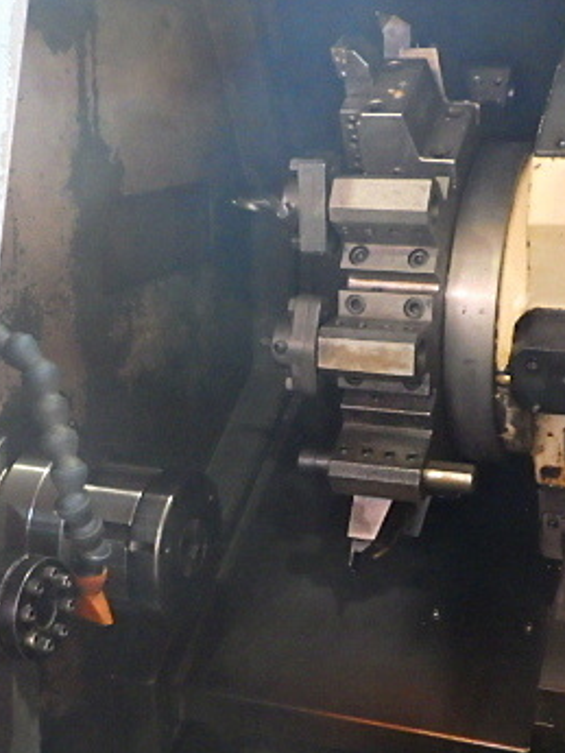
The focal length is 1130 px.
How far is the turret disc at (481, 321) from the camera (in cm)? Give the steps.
Edge pixels: (493, 143), (467, 458)
True size ~ 30.6 cm
Apparent size = sqrt((493 - 467)**2 + (458 - 143)**2) = 316 px
Distance from the camera = focal length * true size / apparent size = 1130 * 30.6 / 316 = 109.4 cm
